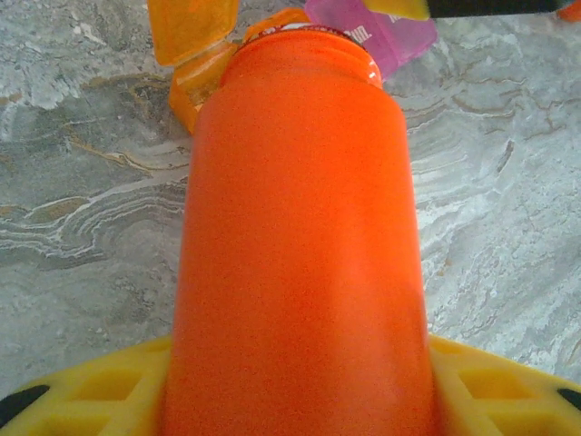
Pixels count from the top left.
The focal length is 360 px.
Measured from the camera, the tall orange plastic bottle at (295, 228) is 59 mm away.
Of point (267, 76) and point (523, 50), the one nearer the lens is point (267, 76).
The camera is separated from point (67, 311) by 109 mm.
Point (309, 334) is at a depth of 54 mm.
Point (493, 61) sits 206 mm from the camera.
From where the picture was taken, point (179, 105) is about 117 mm away.
